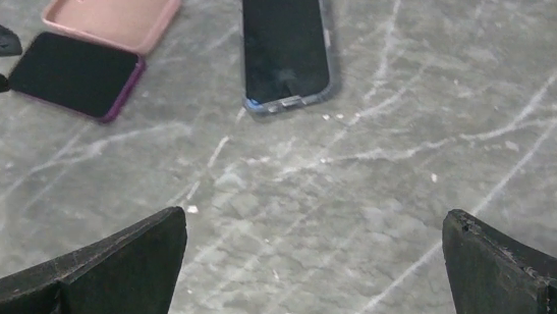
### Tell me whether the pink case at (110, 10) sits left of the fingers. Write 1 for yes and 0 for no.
1

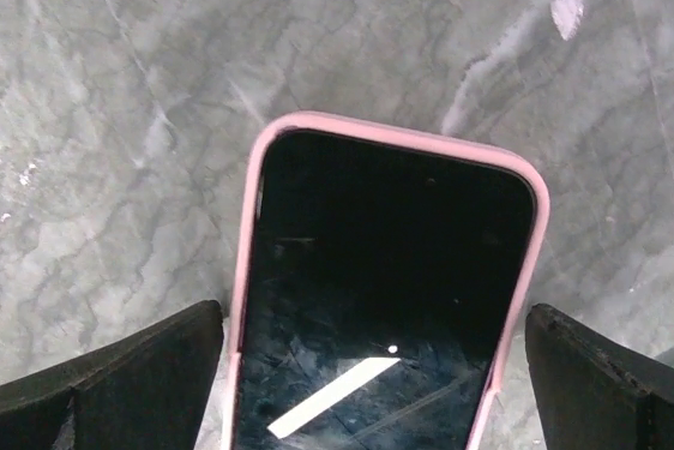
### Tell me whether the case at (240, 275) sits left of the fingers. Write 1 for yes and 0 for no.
1

